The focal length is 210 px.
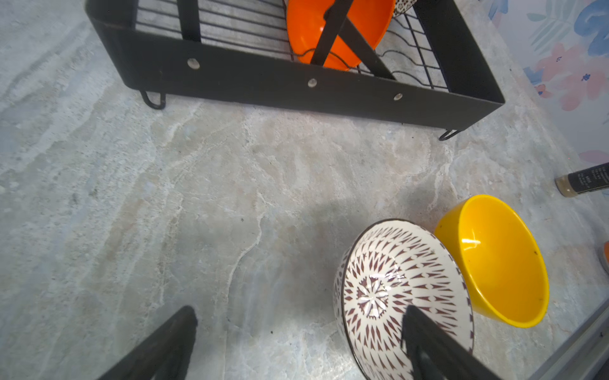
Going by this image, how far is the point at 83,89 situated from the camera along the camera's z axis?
0.598 feet

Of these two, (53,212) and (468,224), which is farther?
(468,224)

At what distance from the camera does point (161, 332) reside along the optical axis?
76 mm

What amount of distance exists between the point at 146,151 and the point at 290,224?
138mm

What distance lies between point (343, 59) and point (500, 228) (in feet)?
0.831

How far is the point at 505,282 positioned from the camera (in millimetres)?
223

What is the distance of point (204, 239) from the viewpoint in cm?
17.6

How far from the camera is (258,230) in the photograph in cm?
19.2

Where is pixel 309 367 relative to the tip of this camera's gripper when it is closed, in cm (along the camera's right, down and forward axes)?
(0.9, 7.9, 7.6)

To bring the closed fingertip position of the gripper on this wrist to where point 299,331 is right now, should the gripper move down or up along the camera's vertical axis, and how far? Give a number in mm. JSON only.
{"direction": "down", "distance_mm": 55}

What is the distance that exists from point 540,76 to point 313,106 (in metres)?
0.684

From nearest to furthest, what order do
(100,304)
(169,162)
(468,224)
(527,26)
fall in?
(100,304) < (169,162) < (468,224) < (527,26)

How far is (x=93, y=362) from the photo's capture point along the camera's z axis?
0.439 ft

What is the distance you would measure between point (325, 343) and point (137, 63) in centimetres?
25.0

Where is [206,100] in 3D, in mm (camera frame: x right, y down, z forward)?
(-94, -89, 216)

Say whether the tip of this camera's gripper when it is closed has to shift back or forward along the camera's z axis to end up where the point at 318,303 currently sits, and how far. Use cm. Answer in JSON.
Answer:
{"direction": "forward", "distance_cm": 9.5}

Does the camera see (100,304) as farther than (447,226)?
No

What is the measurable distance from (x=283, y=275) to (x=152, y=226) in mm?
111

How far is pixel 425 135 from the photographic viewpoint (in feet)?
1.019

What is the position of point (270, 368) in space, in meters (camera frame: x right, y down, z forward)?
(-0.022, 0.123, 0.162)

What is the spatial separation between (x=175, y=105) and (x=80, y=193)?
10.1 cm

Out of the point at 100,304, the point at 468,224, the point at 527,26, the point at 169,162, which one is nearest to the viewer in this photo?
the point at 100,304

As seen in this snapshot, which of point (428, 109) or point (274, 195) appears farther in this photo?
point (428, 109)

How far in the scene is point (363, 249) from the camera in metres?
0.191

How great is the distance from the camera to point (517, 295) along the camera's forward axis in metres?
0.209

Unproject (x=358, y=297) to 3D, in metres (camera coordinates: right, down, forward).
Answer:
(0.053, 0.086, 0.189)

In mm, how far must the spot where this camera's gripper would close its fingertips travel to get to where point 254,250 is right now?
99
